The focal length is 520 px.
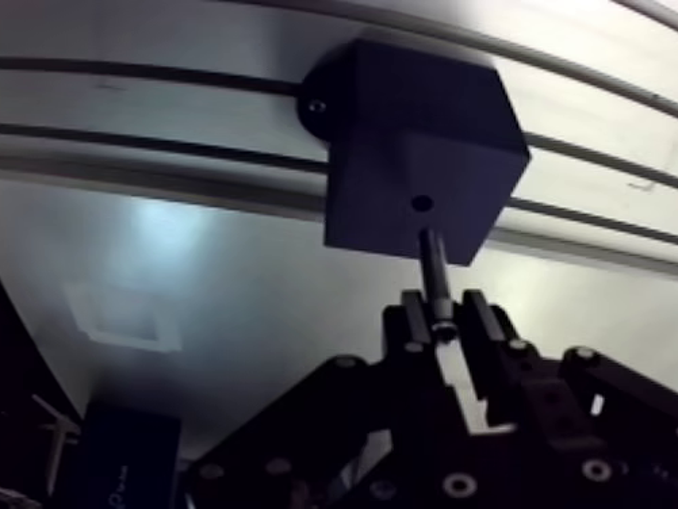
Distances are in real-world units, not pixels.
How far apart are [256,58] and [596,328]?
349mm

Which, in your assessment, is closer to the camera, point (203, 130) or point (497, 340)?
point (497, 340)

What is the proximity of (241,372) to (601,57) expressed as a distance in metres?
0.398

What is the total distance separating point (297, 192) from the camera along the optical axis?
1.032ft

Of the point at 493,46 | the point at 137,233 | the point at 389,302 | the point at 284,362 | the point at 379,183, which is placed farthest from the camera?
the point at 284,362

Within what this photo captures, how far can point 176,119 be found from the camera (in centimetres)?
27.3

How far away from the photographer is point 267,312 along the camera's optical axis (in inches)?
15.60

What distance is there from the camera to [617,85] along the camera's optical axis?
0.248 m

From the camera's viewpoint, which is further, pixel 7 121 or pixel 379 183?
pixel 7 121

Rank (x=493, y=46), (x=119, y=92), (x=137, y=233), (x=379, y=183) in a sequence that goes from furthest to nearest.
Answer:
(x=137, y=233)
(x=119, y=92)
(x=493, y=46)
(x=379, y=183)

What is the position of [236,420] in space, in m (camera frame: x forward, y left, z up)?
(0.573, 0.120, -0.191)

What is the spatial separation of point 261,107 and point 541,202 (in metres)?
0.182

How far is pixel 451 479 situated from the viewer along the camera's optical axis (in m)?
0.080

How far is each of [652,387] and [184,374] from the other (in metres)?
0.448

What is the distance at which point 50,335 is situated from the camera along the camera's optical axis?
442mm

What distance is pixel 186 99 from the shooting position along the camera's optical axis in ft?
0.862

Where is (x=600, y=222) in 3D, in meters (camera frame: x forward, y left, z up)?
(0.330, -0.182, 0.023)

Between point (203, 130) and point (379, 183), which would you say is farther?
point (203, 130)

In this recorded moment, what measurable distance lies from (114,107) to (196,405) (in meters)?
0.374

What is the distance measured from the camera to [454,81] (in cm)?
22.5

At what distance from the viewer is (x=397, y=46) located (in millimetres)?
235

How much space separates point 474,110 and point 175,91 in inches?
6.08

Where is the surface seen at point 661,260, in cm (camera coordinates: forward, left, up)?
(35.4, -25.5, -0.4)
